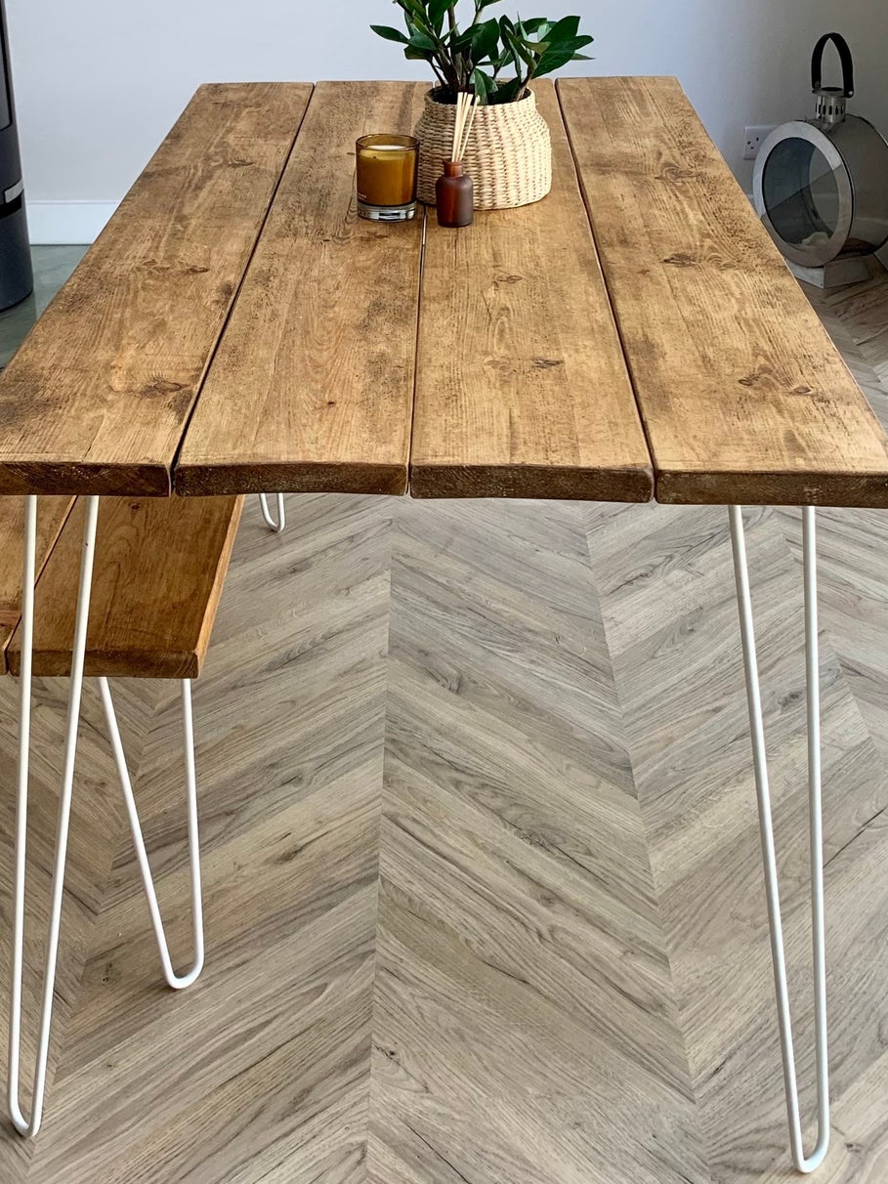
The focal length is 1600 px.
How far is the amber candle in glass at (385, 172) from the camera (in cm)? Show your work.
Endpoints: (385, 133), (385, 221)
Real size ≈ 11.2 cm
Size in pixels = 221 - 133 = 88 px
Depth = focal length · real size / size in pixels = 1600 · 11.2 / 88 = 203.6 cm
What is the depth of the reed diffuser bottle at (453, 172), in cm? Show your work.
Endpoints: (459, 92), (454, 227)
Real size ≈ 17.0 cm
Size in pixels = √((459 - 454)² + (227 - 92)²) = 135 px
Depth = focal length · real size / size in pixels = 1600 · 17.0 / 135 = 201.5 cm
